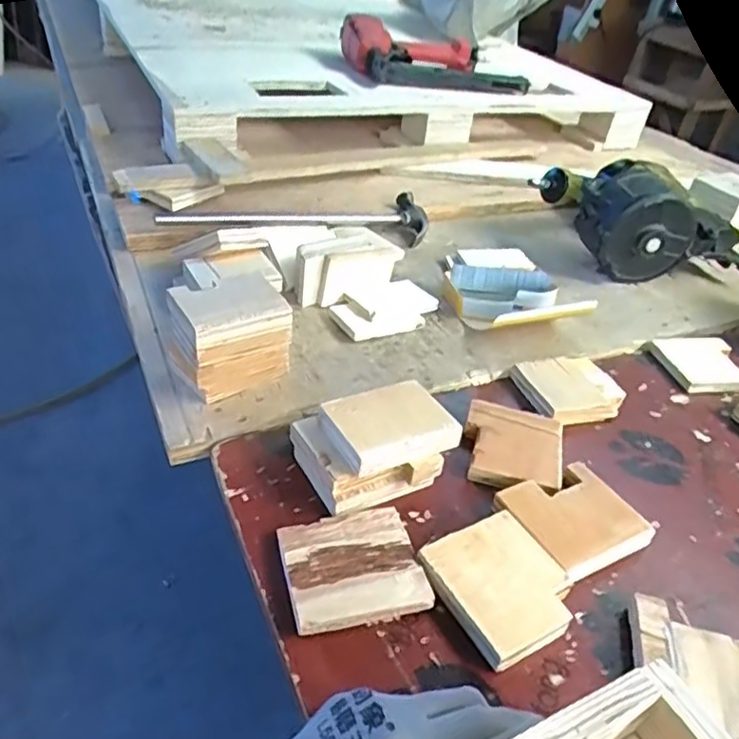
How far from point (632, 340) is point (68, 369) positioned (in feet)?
4.372

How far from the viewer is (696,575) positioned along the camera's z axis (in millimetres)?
473

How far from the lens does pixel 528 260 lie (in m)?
0.829

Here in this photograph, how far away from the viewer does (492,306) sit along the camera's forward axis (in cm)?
71.5

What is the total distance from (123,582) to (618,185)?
994 millimetres

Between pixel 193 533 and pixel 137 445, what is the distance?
262 millimetres

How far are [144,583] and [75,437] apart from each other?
0.364 metres

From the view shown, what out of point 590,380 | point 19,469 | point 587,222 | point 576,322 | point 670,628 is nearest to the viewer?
point 670,628

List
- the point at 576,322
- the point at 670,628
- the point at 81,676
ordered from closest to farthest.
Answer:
the point at 670,628 → the point at 576,322 → the point at 81,676

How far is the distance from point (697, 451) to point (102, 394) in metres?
1.183

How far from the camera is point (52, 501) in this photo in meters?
1.198

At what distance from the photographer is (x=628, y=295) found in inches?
31.77

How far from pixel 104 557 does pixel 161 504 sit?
0.134 m

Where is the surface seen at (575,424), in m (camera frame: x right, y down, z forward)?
(0.192, 0.051, 0.592)

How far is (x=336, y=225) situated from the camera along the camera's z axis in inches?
32.05

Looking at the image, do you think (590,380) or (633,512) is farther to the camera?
(590,380)

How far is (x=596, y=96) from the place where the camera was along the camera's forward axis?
120.2cm

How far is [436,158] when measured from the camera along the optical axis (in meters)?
1.017

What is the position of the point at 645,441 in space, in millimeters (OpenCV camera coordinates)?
(257, 67, 591)

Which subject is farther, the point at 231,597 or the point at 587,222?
the point at 231,597

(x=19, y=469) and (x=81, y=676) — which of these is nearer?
(x=81, y=676)

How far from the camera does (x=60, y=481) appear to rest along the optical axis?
1.224 meters

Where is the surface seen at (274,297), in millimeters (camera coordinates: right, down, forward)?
(-84, -63, 558)
